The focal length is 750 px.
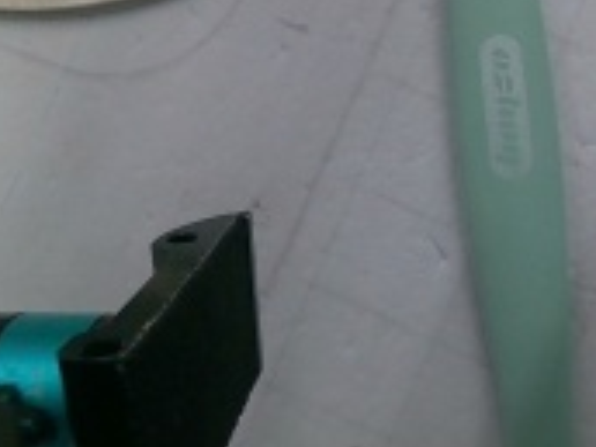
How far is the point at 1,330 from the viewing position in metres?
0.082

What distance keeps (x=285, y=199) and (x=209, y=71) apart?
0.089ft

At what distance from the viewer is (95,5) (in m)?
0.143

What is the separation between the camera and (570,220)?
0.129 m

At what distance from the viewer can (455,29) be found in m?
0.132

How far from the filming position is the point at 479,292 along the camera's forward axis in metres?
0.130

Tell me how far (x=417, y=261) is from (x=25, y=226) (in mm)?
71

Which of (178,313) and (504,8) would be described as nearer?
(178,313)

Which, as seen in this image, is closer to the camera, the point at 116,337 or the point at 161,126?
the point at 116,337

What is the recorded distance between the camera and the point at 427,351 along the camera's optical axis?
0.438ft

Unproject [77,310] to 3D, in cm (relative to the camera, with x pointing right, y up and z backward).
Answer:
(-3.9, -1.6, -14.5)

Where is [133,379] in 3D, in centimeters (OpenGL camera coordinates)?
(-1.4, -1.4, -6.9)

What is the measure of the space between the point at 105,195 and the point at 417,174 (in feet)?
0.186

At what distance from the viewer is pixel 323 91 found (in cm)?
13.8

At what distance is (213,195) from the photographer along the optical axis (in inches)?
5.55

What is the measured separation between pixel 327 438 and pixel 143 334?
0.073 meters

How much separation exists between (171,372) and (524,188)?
0.248 feet

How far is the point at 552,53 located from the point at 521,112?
13mm

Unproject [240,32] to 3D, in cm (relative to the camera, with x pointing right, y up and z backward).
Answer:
(-1.0, 3.5, -14.0)

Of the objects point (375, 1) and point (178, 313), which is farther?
point (375, 1)

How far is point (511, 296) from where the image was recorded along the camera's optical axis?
0.127 m
